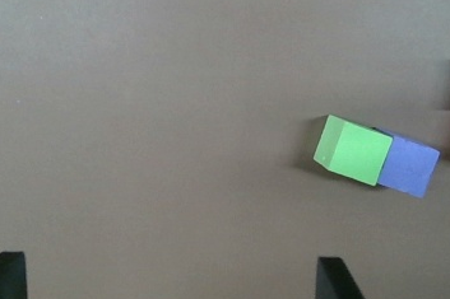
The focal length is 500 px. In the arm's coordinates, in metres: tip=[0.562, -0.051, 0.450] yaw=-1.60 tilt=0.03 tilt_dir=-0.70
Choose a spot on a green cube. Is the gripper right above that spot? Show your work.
Green cube: pixel (353, 150)
Spot straight below the gripper: (187, 123)
Offset right in the picture ≈ 0.190 m
Offset up in the picture ≈ -0.028 m
Picture right, in the arm's axes = (cos(yaw), sin(yaw)) = (cos(-1.60), sin(-1.60)) = (-0.029, -1.000)
Picture up, in the arm's axes = (-sin(yaw), cos(yaw)) = (1.000, -0.029)
Move = offset right × picture right + offset up × picture up = 0.190 × (-0.029, -1.000) + (-0.028) × (1.000, -0.029) = (-0.034, -0.189) m
Goal = tip + move = (0.562, -0.051) + (-0.034, -0.189) = (0.528, -0.240) m
Length of the move = √((-0.034)² + (-0.189)²) = 0.192 m
Lined up (within 0.02 m)? 0.192 ≥ 0.02, so no
